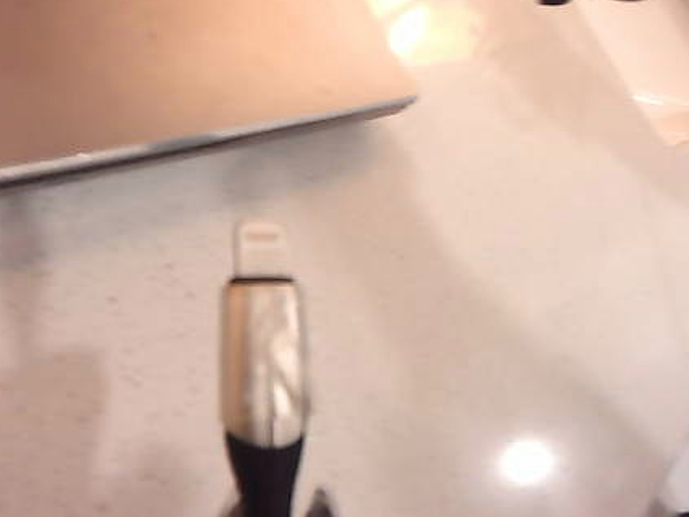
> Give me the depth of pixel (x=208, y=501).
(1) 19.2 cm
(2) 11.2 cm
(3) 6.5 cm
(1)
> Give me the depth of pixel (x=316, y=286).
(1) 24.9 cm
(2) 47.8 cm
(1)
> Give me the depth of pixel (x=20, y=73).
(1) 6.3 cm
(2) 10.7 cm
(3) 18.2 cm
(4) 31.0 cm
(3)
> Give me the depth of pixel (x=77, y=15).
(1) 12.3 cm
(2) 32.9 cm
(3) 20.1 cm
(3)
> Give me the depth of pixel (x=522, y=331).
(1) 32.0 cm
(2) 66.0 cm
(1)
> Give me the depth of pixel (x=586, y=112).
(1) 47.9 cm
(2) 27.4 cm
(1)
